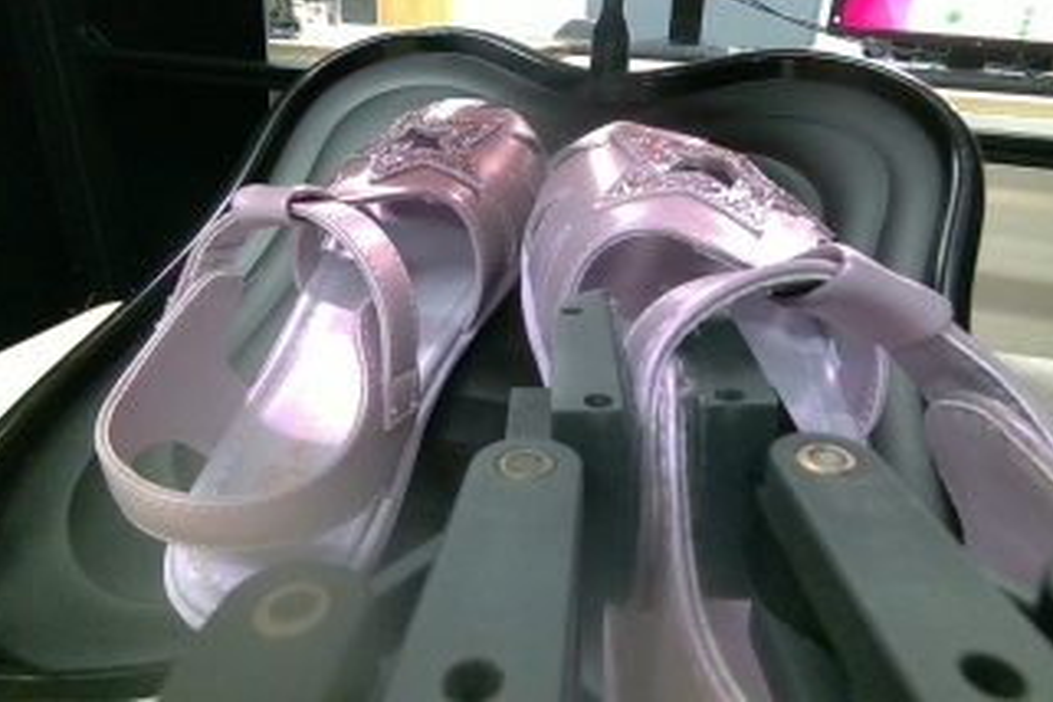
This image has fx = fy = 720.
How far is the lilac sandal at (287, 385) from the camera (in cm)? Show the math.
Real span: about 15.7 cm
Endpoints: (178, 610), (422, 109)
Span in the image = sqrt((422 - 178)^2 + (610 - 109)^2) = 557 px
Depth = focal length * real span / span in the image = 720 * 15.7 / 557 = 20.3 cm
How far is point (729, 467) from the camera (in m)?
0.080
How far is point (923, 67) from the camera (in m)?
1.517
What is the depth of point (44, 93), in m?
1.213
